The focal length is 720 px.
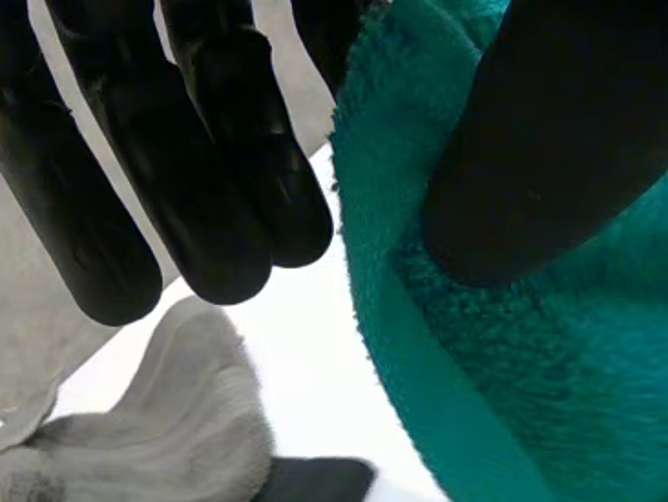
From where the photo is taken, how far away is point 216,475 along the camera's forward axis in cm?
36.2

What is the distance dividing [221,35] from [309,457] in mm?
267

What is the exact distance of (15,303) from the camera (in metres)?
0.637

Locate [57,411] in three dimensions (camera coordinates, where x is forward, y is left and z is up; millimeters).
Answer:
(620, 247, -143)

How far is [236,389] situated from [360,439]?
9.0cm

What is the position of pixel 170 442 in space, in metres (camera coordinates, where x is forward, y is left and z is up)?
(0.427, 0.100, -0.117)

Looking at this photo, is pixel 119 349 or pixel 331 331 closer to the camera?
pixel 331 331

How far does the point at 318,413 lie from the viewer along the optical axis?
396 mm

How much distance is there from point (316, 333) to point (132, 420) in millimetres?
138

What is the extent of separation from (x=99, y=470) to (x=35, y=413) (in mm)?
71

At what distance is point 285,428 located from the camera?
401 mm

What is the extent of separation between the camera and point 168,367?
1.536 ft

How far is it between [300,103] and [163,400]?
0.392 meters

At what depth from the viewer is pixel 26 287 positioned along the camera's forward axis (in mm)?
640

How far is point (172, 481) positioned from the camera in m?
0.375

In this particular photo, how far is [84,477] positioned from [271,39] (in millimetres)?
494

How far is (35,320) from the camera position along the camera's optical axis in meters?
0.649

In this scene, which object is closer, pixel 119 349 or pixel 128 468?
pixel 128 468

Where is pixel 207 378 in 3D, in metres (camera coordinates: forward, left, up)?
(0.431, 0.078, -0.078)

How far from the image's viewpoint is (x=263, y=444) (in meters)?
0.382
